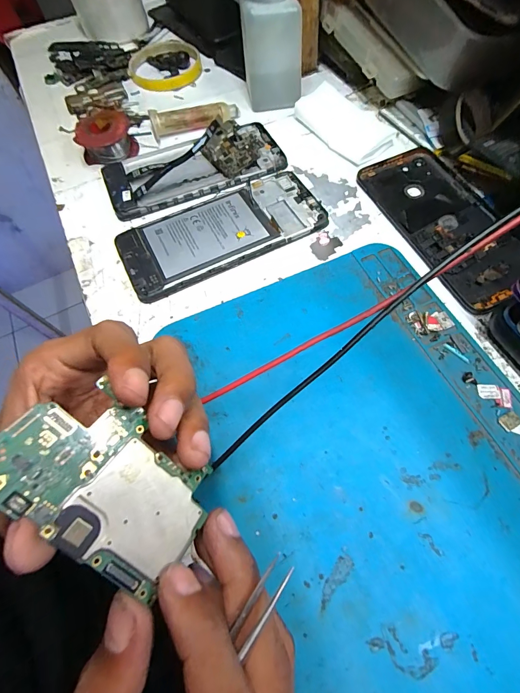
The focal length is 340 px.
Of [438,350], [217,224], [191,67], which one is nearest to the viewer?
[438,350]

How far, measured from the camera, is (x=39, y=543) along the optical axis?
0.10 m

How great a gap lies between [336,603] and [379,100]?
16.86 inches

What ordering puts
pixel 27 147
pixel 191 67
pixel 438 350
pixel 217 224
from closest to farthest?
pixel 438 350, pixel 217 224, pixel 191 67, pixel 27 147

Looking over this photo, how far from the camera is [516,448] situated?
0.18 m

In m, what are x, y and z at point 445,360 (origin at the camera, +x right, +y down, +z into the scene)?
(0.121, 0.008, 0.209)

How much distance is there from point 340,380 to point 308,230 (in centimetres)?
12.6

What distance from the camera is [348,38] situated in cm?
33.0

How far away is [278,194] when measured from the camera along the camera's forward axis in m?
0.29

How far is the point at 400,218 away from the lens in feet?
0.87

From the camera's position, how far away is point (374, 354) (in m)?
0.22

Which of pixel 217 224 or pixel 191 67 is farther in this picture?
pixel 191 67

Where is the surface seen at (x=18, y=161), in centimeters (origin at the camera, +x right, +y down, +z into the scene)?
(-74.7, -58.2, 110.1)

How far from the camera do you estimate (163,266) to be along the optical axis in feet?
0.83

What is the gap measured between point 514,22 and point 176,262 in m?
0.29

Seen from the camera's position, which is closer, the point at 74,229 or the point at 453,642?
the point at 453,642

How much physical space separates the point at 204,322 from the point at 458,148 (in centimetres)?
26.7

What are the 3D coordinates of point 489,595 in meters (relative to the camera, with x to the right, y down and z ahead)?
(0.111, 0.120, 0.156)

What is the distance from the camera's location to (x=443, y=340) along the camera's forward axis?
0.700 ft

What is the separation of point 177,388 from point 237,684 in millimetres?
83

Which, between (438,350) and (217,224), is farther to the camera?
(217,224)

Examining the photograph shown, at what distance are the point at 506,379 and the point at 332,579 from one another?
15.5 centimetres

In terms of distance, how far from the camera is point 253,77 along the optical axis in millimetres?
329
